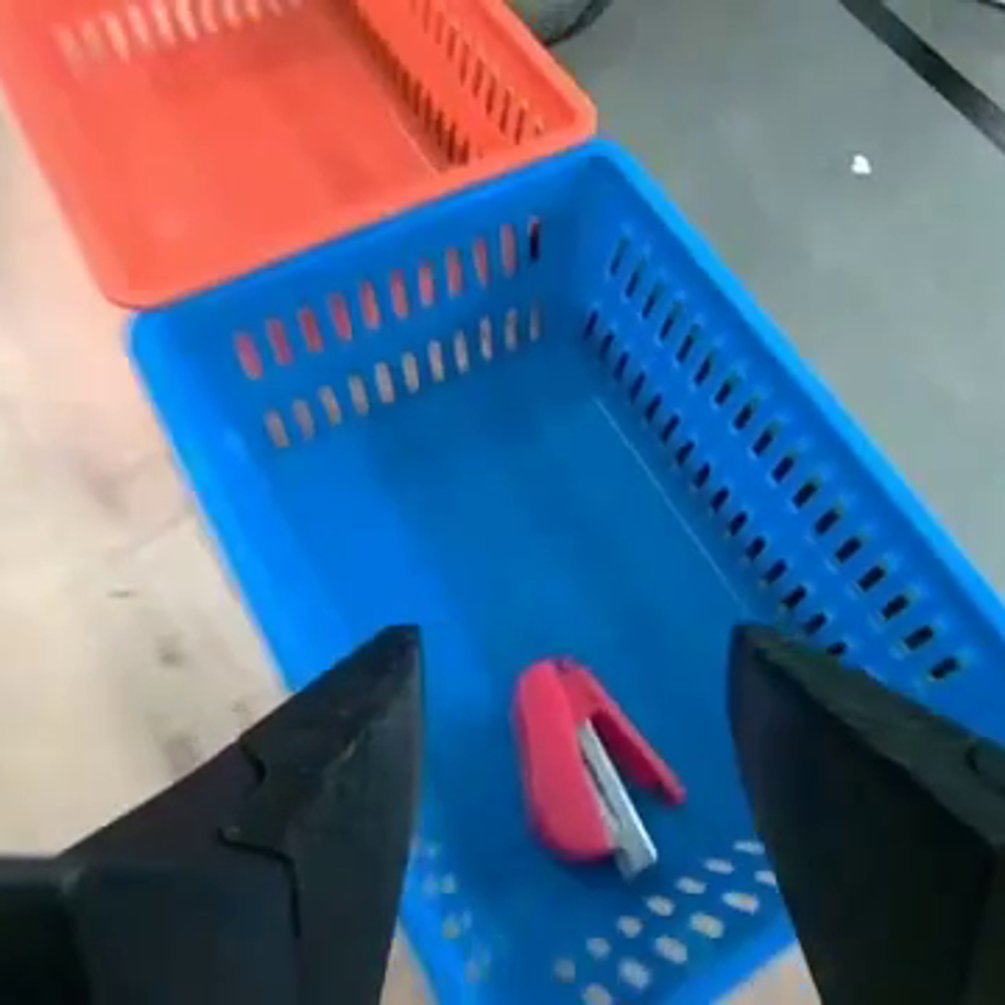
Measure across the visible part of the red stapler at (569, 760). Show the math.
Actual size ≈ 4.2 cm
Edges: (514, 692), (652, 860)
Apparent size = √((652 - 514)² + (860 - 692)²) = 217 px
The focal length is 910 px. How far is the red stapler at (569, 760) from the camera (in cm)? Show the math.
Depth = focal length × actual size / apparent size = 910 × 4.2 / 217 = 17.6 cm
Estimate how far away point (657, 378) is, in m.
0.212
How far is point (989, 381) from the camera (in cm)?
132.0
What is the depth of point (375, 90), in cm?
27.9
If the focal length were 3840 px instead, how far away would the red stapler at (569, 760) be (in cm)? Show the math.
Depth = focal length × actual size / apparent size = 3840 × 4.2 / 217 = 74.3 cm
